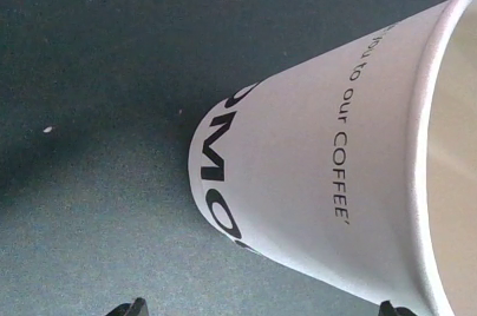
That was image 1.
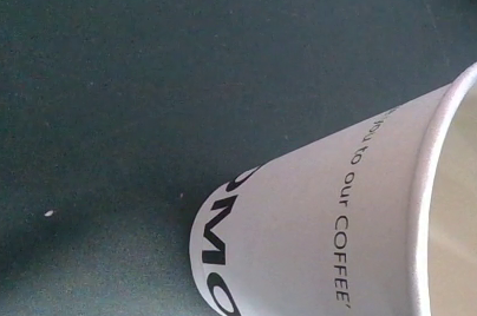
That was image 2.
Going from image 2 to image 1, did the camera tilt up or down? down
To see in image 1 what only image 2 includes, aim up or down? up
